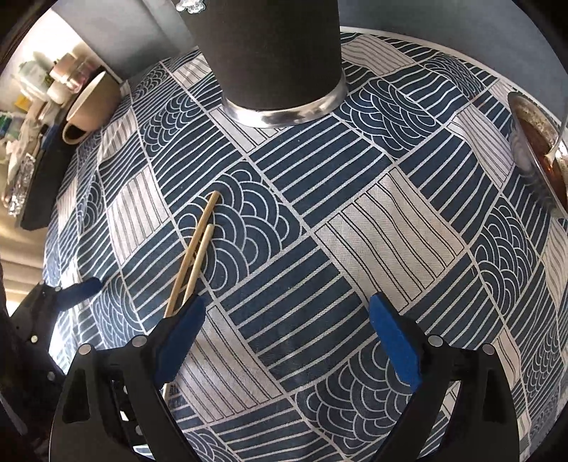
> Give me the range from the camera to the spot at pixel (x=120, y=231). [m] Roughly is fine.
roughly 0.16 m
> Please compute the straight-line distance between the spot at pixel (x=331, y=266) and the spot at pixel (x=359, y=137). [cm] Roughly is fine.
roughly 9 cm
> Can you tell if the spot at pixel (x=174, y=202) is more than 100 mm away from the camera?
yes
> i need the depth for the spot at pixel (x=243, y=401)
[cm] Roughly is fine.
roughly 11 cm
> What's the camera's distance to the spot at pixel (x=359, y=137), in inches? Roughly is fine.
roughly 5 in
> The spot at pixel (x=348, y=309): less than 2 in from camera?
no
